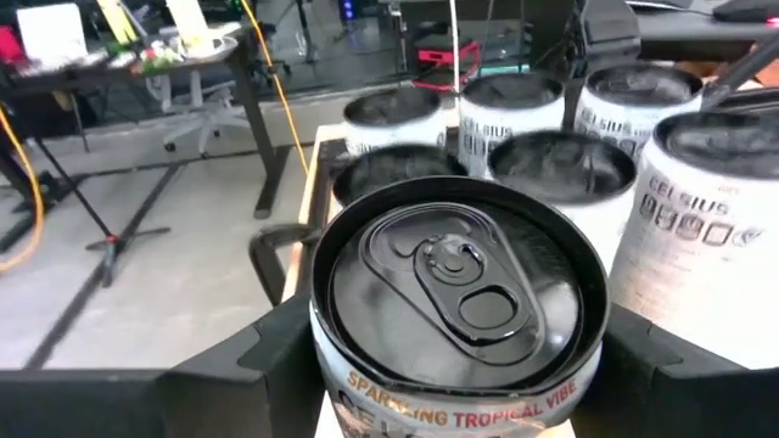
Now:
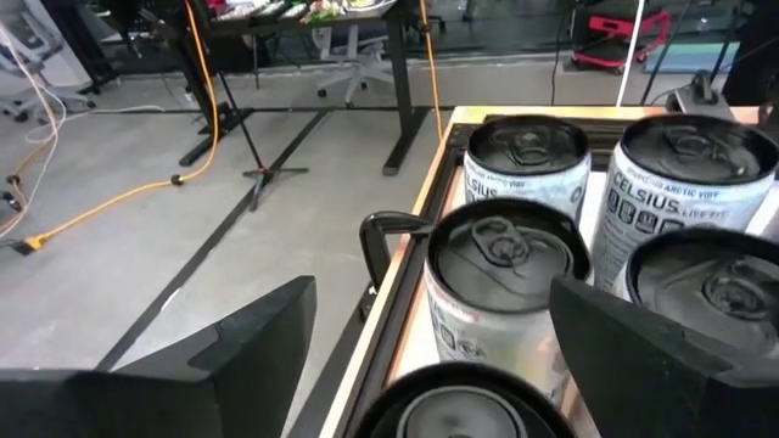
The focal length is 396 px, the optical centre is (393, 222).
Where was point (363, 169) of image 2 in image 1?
[233, 217]
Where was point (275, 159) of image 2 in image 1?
[127, 224]
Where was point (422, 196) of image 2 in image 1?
[305, 211]
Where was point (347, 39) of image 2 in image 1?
[189, 87]
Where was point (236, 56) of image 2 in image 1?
[52, 119]
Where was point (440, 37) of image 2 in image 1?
[286, 79]
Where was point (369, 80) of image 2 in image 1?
[221, 128]
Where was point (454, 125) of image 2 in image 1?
[321, 143]
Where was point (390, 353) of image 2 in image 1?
hidden
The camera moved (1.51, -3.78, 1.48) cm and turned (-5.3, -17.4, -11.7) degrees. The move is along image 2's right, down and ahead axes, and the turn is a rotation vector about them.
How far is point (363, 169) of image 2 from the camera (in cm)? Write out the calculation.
In image 1: (233, 217)
Lens distortion: small
With the camera's turn undone = (233, 217) rotated by (5.3, 17.4, 11.7) degrees = (367, 163)
Disparity in y = 163 - 169 = -6 px, too small to triangulate
Depth ≈ 209.9 cm
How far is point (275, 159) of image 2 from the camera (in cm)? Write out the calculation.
In image 1: (127, 224)
Lens distortion: small
With the camera's turn undone = (127, 224) rotated by (5.3, 17.4, 11.7) degrees = (281, 153)
Disparity in x = 281 - 275 = 6 px, too small to triangulate
Depth ≈ 232.4 cm
